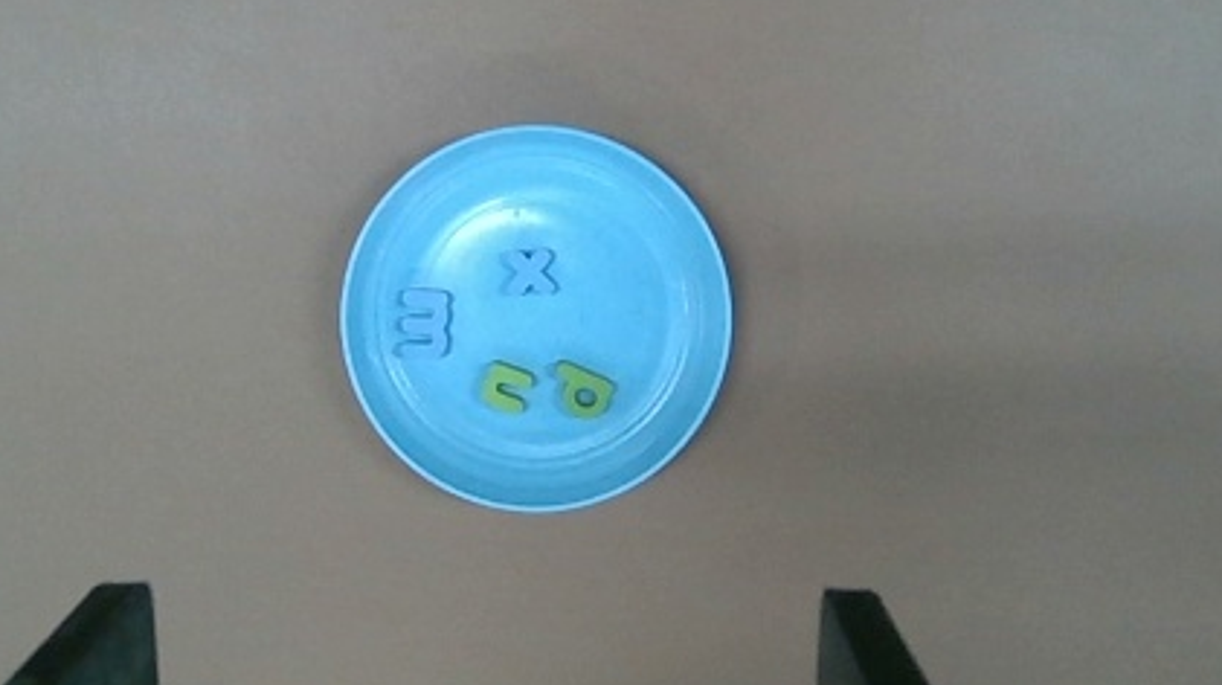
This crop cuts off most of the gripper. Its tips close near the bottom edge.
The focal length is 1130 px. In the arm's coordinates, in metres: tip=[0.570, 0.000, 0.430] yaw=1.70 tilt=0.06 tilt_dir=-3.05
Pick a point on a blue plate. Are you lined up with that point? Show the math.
Blue plate: pixel (538, 280)
Spot straight below the gripper: (539, 318)
Gap right in the image ≈ 0.001 m
Gap up in the image ≈ 0.020 m
Image right, in the arm's axes = (cos(yaw), sin(yaw)) = (cos(1.70), sin(1.70)) = (-0.129, 0.992)
Image up, in the arm's axes = (-sin(yaw), cos(yaw)) = (-0.992, -0.129)
Move = gap right · image right + gap up · image up = 0.001 · (-0.129, 0.992) + 0.020 · (-0.992, -0.129) = (-0.020, -0.002) m
New position = tip + move = (0.570, 0.000) + (-0.020, -0.002) = (0.550, -0.002) m
Distance to move = √((-0.020)² + (-0.002)²) = 0.02010 m
Lined up (within 0.02 m)? 0.02010 ≥ 0.02, so no
